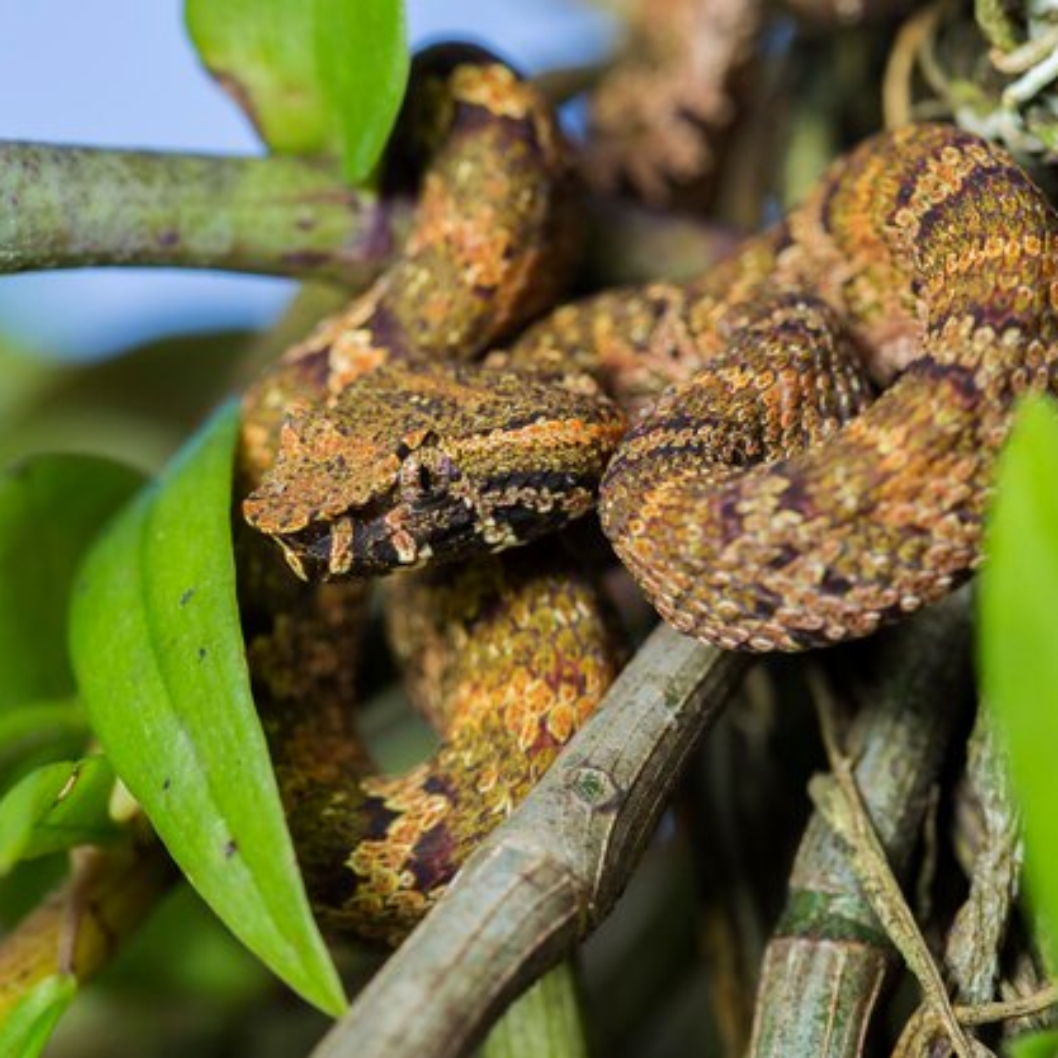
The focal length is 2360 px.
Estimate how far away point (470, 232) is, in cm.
27.5
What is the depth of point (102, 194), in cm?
25.7
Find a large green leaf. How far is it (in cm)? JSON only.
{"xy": [194, 704], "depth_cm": 22.6}
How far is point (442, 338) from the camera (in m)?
0.276
